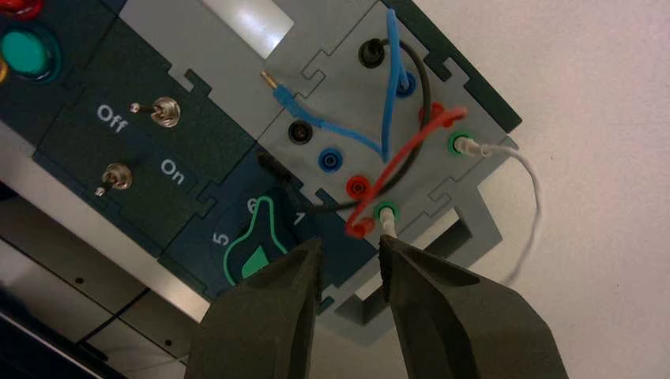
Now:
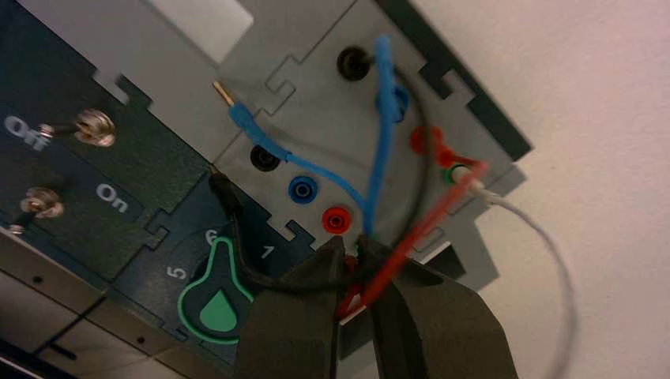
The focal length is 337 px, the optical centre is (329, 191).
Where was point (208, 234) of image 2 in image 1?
[250, 202]
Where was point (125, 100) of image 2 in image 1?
[190, 89]
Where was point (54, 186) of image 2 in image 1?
[128, 162]
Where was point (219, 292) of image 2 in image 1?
[259, 247]
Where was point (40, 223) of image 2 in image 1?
[112, 195]
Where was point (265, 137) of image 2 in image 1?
[303, 111]
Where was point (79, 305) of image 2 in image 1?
[114, 305]
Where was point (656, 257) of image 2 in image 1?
[660, 244]
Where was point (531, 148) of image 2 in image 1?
[522, 121]
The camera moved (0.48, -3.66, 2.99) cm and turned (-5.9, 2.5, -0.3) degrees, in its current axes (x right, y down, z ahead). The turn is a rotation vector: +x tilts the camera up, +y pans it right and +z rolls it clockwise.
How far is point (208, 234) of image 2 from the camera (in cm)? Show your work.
In image 1: (250, 202)
Lens distortion: small
Corrected for the turn = (250, 202) rotated by (5.9, -2.5, 0.3) degrees = (234, 167)
Disparity in y = 167 - 234 = -67 px
Pixels from centre = 167 - 191 = -24 px
Depth = (focal length * move down - pixels from centre * move ahead) / disparity = (337 * (-3.66) - (-24) * 2.99) / (-67) = (-1233.42 - (-71.76)) / (-67) = -1161.66 / (-67) = 17.3 cm
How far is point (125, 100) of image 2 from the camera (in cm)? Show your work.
In image 1: (190, 89)
Lens distortion: small
Corrected for the turn = (190, 89) rotated by (5.9, -2.5, 0.3) degrees = (167, 46)
Disparity in y = 46 - 100 = -54 px
Pixels from centre = 46 - 191 = -145 px
Depth = (focal length * move down - pixels from centre * move ahead) / disparity = (337 * (-3.66) - (-145) * 2.99) / (-54) = (-1233.42 - (-433.55)) / (-54) = -799.87 / (-54) = 14.8 cm
